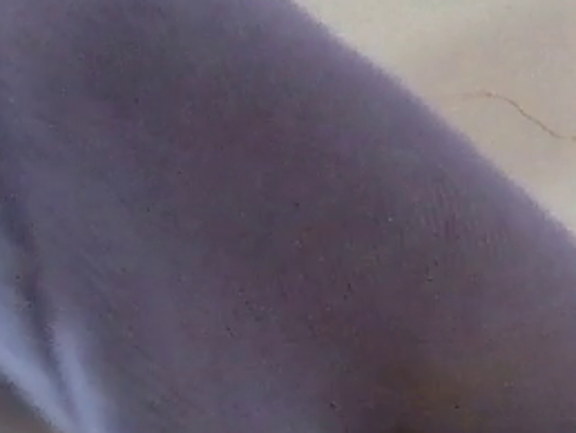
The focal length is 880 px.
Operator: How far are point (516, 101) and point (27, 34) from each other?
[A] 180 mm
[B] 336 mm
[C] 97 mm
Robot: B
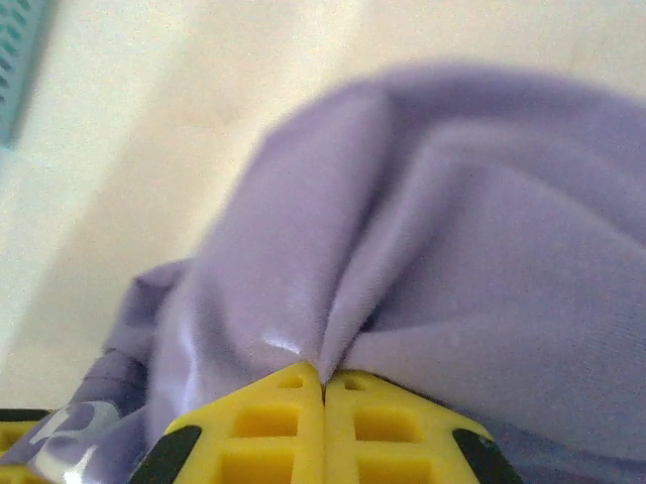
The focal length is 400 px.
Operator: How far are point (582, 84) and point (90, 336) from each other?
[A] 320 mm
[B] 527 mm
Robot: A
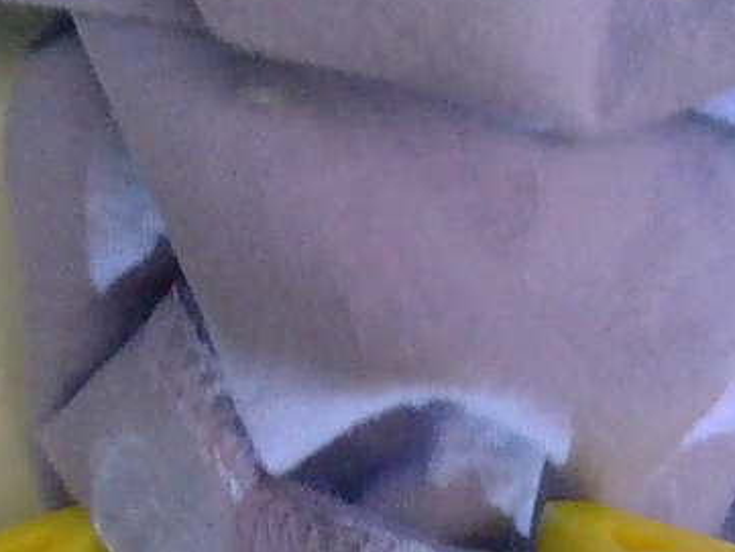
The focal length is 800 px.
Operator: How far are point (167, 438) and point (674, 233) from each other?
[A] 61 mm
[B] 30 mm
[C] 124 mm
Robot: A
